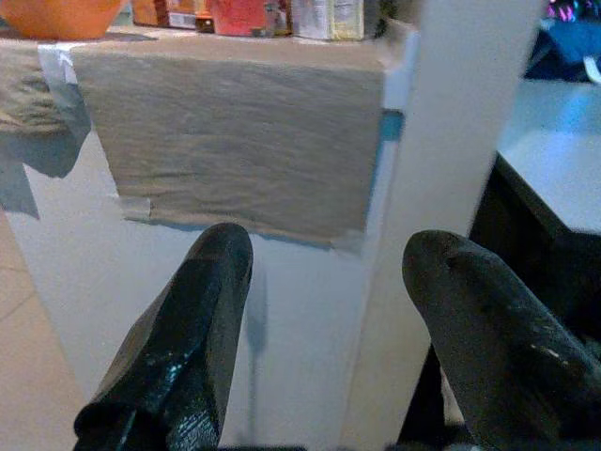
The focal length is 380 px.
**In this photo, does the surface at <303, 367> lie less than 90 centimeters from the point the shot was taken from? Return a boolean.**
True

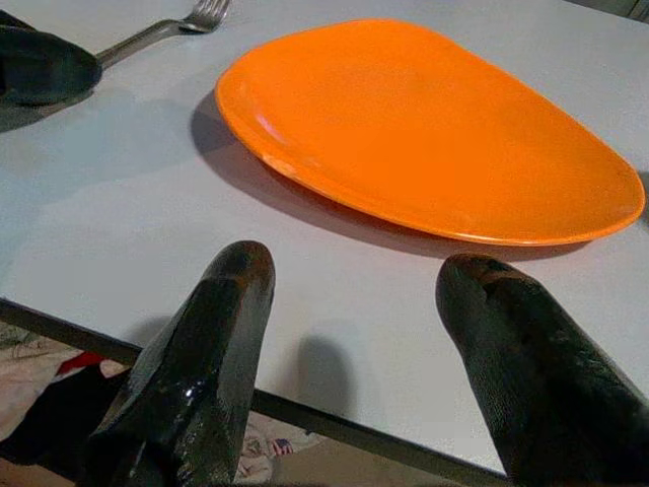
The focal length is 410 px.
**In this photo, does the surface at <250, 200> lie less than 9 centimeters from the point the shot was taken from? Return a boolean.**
False

